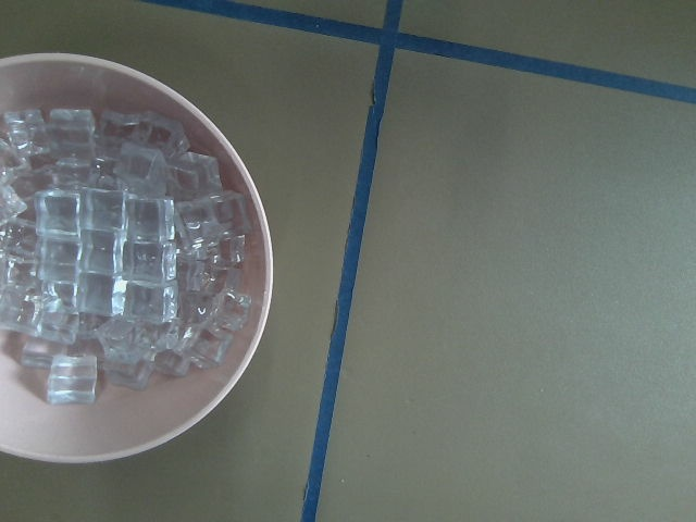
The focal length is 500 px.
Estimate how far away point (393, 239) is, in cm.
34.6
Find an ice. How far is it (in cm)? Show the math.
Pixel: (73, 374)
Opposite edges: (71, 402), (72, 356)
Size in the image = √((72 − 71)² + (402 − 356)²) = 46 px
Physical size ≈ 2.6 cm
Distance = focal length × physical size / size in the image = 500 × 2.6 / 46 = 28.3 cm
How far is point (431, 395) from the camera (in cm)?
36.0
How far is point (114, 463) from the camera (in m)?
0.353
